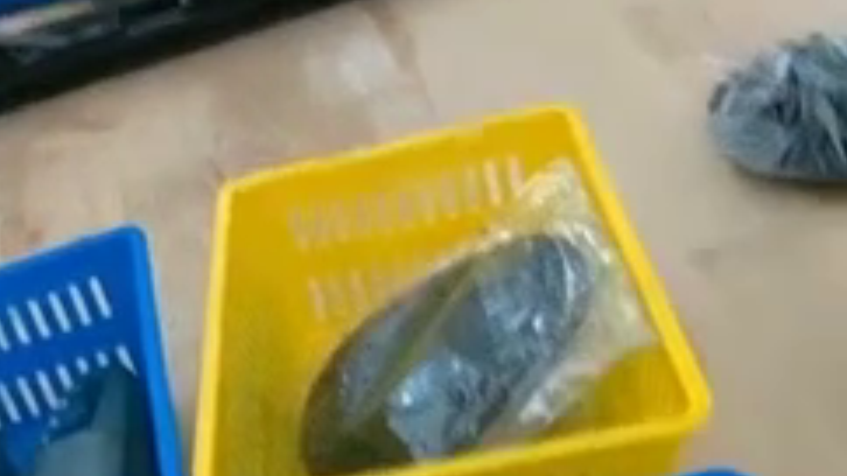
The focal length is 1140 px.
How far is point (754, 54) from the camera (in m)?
0.45
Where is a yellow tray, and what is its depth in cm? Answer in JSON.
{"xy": [341, 222], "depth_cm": 36.5}
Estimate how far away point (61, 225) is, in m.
0.50
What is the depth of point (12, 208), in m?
0.54
